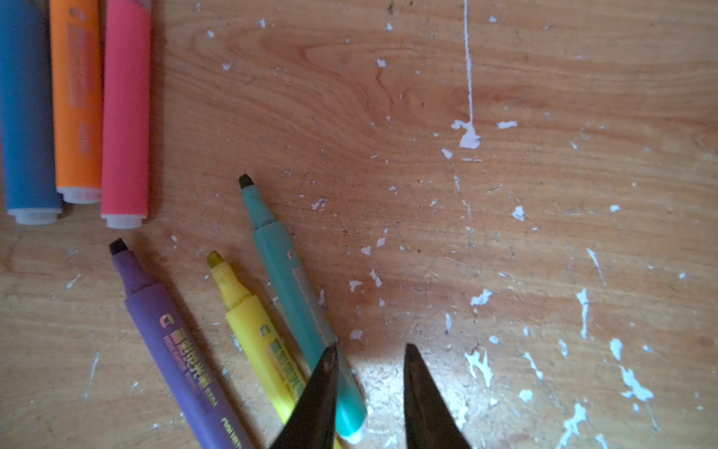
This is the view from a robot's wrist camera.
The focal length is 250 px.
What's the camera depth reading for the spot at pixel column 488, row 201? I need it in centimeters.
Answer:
12.9
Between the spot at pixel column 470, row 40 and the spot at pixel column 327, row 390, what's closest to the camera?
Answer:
spot at pixel column 327, row 390
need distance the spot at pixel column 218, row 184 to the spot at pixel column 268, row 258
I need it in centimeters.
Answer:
4.5
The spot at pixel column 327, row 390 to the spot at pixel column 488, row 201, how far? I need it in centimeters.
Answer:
10.7
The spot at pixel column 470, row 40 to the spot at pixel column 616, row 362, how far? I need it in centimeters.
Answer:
17.0
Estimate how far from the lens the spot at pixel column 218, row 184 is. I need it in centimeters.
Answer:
12.6
